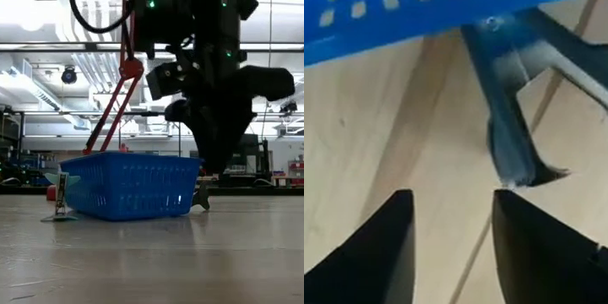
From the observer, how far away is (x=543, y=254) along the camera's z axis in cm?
8.1

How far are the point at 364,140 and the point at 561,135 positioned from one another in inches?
2.63

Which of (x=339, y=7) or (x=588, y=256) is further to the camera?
(x=339, y=7)

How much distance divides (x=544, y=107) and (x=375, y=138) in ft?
0.187

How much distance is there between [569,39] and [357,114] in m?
0.068

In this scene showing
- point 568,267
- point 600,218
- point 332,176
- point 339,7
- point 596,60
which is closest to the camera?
point 568,267

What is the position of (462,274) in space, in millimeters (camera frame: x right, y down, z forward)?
(2, 46, 174)

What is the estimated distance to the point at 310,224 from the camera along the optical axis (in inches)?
6.12

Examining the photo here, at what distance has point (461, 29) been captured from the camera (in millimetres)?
139

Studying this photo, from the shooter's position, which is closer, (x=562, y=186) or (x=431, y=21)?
(x=431, y=21)

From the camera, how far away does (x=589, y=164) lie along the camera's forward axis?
164 mm

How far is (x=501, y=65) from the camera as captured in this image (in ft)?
0.424

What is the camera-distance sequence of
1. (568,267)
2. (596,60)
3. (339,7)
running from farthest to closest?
(596,60) > (339,7) > (568,267)

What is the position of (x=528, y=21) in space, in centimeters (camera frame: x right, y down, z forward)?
(2.0, -3.6, 12.6)

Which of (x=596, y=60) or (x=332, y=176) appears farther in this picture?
(x=332, y=176)

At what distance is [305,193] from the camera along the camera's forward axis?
151mm

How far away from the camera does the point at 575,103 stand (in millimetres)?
154

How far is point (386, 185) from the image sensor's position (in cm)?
15.4

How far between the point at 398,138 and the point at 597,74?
0.064 meters

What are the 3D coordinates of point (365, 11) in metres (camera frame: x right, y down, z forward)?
(-0.019, -0.029, 0.091)

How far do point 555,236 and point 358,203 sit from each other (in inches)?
3.47

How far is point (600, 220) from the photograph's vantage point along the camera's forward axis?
0.570ft

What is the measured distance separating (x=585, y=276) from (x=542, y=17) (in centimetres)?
7.9
